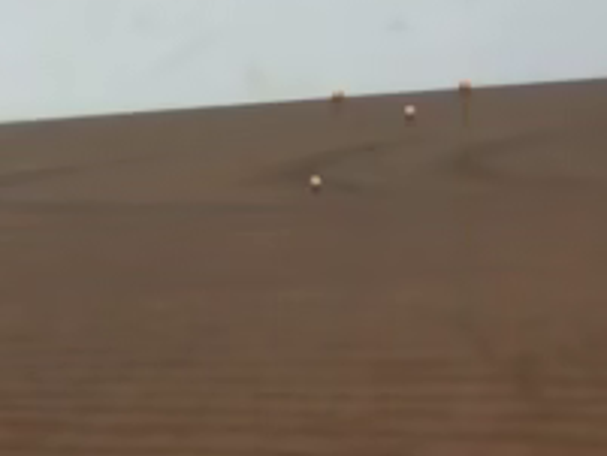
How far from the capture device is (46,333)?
1.358 ft

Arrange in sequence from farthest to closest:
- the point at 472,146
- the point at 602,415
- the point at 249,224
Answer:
the point at 472,146, the point at 249,224, the point at 602,415

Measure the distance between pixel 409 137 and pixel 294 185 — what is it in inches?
3.15

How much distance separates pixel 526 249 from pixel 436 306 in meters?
0.060

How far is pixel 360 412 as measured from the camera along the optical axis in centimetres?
35.8

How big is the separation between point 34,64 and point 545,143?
31.0cm

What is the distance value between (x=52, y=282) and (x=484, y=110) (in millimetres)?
271

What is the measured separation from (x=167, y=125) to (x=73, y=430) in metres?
0.273

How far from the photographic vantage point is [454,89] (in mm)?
609

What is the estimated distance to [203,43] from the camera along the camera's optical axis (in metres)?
0.599

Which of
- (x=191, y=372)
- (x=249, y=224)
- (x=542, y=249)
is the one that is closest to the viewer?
(x=191, y=372)

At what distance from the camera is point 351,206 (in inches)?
19.28

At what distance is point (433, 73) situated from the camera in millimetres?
610

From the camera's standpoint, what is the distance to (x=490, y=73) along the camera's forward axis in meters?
0.610

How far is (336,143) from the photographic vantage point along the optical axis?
0.553 metres

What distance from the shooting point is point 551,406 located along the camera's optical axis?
0.354 m

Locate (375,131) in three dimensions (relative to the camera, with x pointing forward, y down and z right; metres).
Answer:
(0.565, -0.055, 0.040)

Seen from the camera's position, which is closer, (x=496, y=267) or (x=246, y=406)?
(x=246, y=406)

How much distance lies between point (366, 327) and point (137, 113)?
27.7cm

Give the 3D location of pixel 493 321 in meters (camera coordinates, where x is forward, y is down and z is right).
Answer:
(0.399, 0.038, 0.076)

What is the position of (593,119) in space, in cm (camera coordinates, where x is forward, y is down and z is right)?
(55.4, -5.9, 15.8)

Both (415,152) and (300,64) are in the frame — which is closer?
(415,152)
